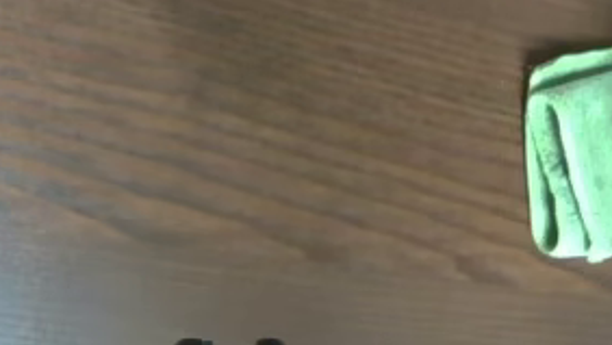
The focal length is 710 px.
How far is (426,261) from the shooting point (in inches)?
14.72

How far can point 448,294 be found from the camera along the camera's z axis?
0.378 m

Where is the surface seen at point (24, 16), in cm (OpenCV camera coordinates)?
(-12.9, -7.1, 30.7)

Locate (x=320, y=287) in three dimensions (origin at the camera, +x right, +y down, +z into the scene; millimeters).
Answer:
(6, 56, 355)

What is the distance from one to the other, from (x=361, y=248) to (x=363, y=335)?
43 millimetres

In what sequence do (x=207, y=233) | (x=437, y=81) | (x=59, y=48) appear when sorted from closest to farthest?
(x=59, y=48), (x=207, y=233), (x=437, y=81)

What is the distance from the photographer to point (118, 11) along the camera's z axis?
1.052 ft

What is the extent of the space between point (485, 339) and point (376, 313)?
63mm

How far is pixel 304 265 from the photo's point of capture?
0.352 m

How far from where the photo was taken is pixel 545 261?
0.398 metres

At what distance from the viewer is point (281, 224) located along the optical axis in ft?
1.141

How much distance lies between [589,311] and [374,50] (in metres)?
0.185

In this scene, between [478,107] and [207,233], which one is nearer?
[207,233]

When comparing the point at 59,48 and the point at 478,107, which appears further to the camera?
the point at 478,107

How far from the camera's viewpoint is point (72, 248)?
315mm

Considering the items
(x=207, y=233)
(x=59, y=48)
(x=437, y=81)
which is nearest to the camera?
(x=59, y=48)

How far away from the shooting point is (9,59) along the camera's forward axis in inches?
11.99

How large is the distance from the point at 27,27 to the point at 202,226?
124 mm

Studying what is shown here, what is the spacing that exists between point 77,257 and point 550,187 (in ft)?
0.802

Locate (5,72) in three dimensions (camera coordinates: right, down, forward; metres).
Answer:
(-0.136, -0.045, 0.304)

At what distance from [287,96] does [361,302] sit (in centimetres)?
10.9

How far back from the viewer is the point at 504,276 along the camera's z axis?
38.9 centimetres

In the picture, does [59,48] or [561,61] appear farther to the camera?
[561,61]
